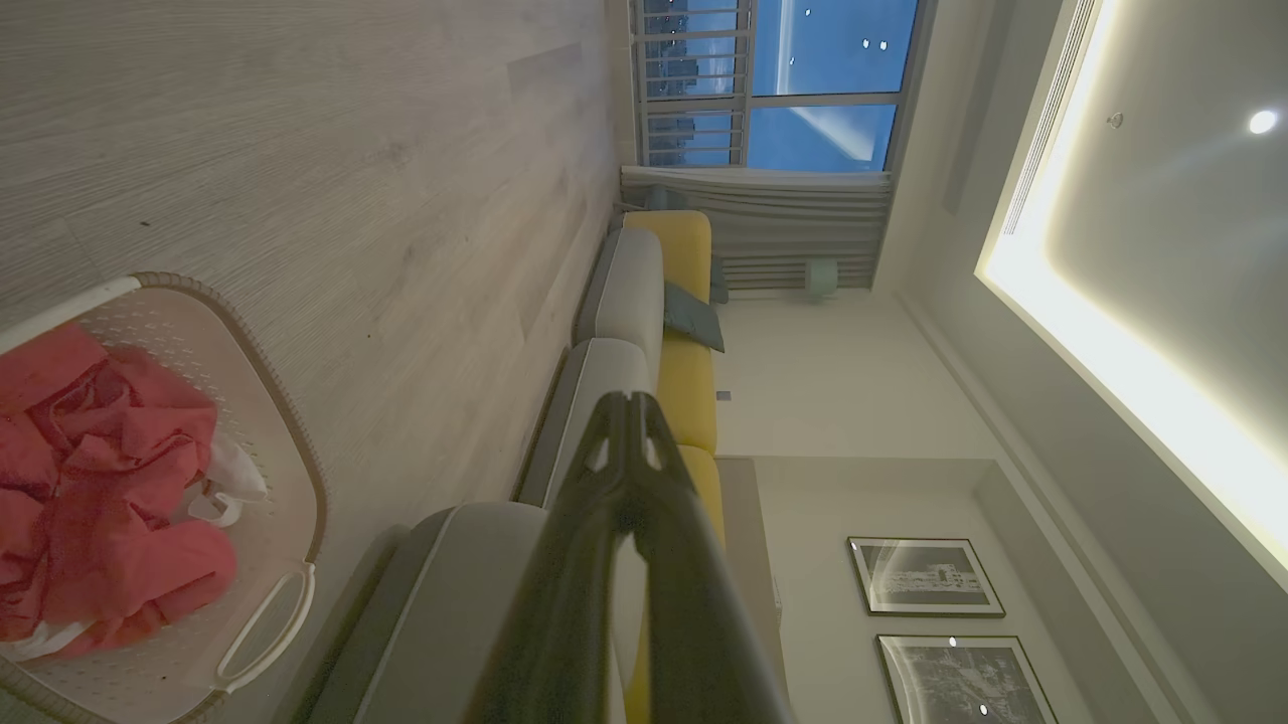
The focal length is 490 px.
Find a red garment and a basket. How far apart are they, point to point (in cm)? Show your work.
Red garment: at (105, 418), depth ≈ 34.6 cm
Basket: at (154, 682), depth ≈ 35.0 cm
Gap across the image ≈ 20.4 cm
Depth gap = 35.0 - 34.6 = 0.4 cm
Total distance = √(gap across the image² + depth gap²) = √(20.4² + 0.4²) = 20.4 cm
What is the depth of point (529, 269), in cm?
164.5
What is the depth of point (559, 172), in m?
2.072
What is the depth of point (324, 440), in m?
0.690
